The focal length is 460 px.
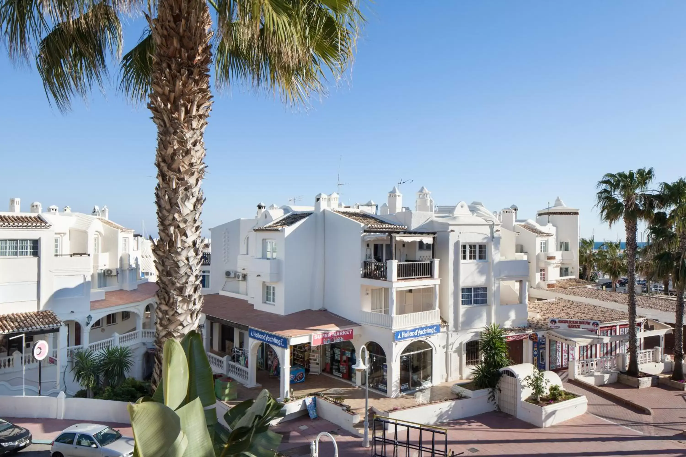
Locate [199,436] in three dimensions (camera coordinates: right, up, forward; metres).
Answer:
(-1.33, -1.94, 4.32)

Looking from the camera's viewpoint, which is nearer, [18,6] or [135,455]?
[135,455]

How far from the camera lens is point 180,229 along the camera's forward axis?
21.7ft

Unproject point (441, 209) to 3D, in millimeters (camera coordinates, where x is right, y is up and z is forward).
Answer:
(7384, 1443, 34594)

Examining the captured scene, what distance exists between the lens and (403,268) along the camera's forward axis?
2470 cm

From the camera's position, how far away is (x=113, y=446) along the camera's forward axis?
15.0m

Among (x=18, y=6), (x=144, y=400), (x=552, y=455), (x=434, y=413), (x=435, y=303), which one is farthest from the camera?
(x=435, y=303)

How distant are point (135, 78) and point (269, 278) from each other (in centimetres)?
1832

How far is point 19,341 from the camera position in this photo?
23.0 metres

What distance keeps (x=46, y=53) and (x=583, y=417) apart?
940 inches

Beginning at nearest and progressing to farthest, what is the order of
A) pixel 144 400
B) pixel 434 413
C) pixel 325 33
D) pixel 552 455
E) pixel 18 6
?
pixel 144 400, pixel 18 6, pixel 325 33, pixel 552 455, pixel 434 413

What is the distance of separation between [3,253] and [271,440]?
882 inches

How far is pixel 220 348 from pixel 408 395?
45.7 ft

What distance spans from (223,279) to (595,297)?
2798cm

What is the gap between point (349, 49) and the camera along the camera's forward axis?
25.2ft

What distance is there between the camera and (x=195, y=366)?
5.46 m

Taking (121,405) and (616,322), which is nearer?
(121,405)

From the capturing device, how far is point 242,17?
639cm

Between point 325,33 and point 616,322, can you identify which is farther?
point 616,322

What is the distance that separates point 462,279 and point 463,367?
491 centimetres

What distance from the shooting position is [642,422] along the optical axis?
20.5 meters

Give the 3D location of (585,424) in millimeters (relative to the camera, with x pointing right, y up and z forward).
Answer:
(10630, -8593, 20328)

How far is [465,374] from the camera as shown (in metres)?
25.9
